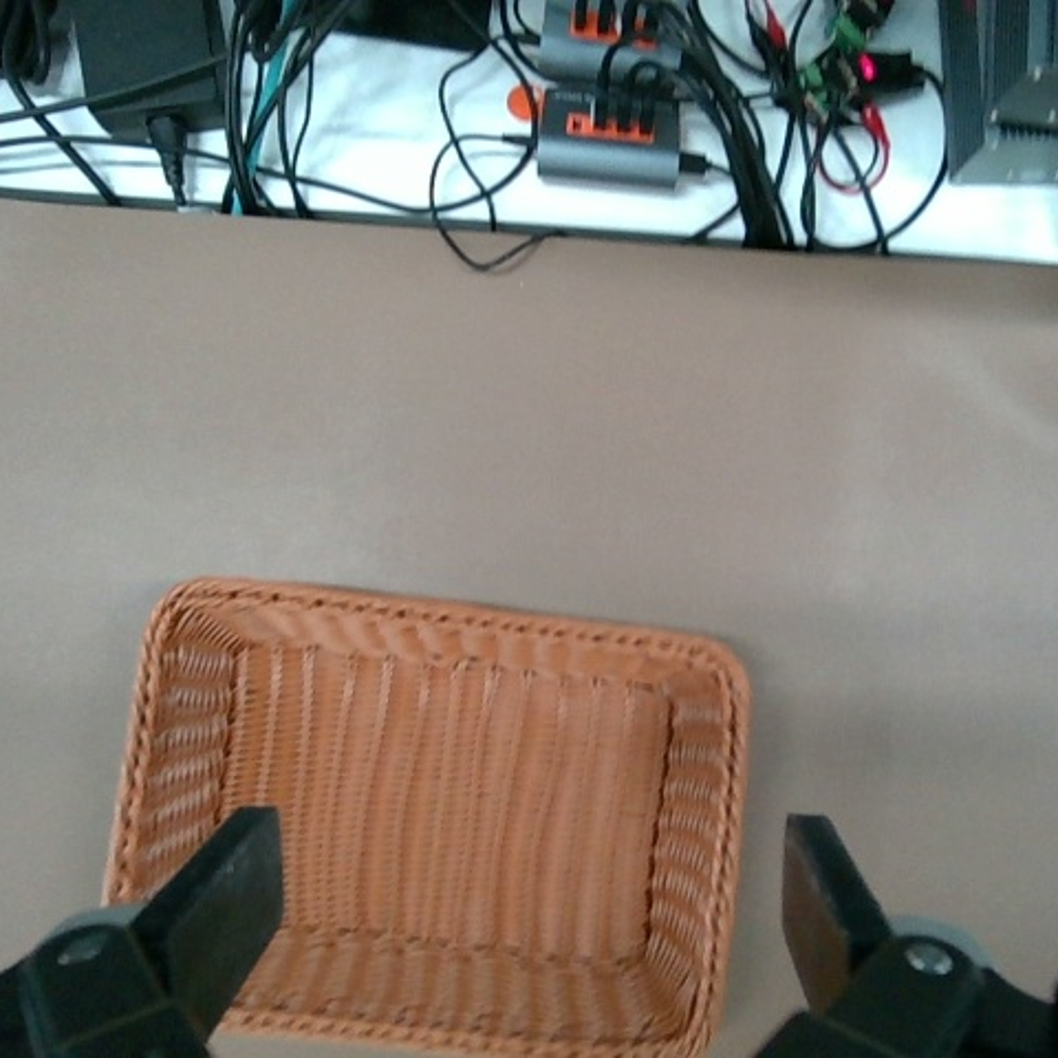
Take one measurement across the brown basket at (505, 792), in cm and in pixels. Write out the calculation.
Real span ≈ 34.6 cm
Edges: (121, 789), (736, 862)
Span in the image = √((736 - 121)² + (862 - 789)²) = 619 px
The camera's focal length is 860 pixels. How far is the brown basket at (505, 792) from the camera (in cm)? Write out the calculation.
Depth = focal length · real span / span in the image = 860 · 34.6 / 619 = 48.1 cm
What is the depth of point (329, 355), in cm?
55.9
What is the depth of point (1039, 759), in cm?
56.0
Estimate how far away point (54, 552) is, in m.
0.54
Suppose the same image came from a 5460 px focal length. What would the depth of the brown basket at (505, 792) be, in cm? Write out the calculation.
Depth = focal length · real span / span in the image = 5460 · 34.6 / 619 = 305.2 cm
